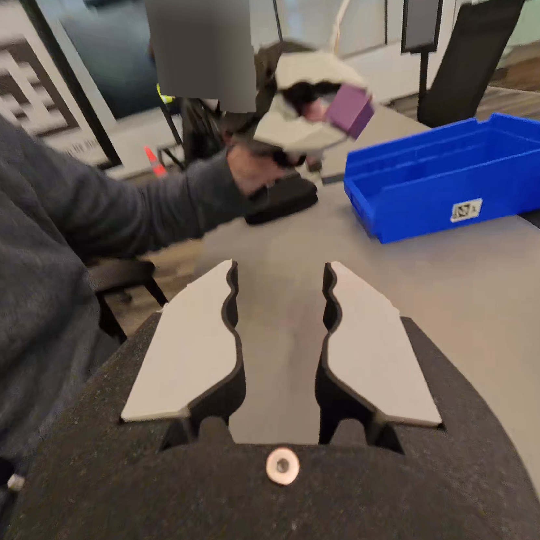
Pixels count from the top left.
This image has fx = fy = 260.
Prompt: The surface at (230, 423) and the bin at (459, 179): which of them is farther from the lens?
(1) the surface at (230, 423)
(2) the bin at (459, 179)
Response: 2

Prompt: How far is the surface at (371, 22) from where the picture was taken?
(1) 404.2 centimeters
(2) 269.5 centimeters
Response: 1

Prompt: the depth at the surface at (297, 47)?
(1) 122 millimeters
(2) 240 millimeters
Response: 2

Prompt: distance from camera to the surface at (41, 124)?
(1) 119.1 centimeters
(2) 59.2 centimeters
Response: 2

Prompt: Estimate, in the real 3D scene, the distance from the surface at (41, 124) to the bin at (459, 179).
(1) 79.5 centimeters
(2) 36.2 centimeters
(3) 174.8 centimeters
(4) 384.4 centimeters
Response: 1

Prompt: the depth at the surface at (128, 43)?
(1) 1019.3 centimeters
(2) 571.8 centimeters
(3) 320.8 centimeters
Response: 3

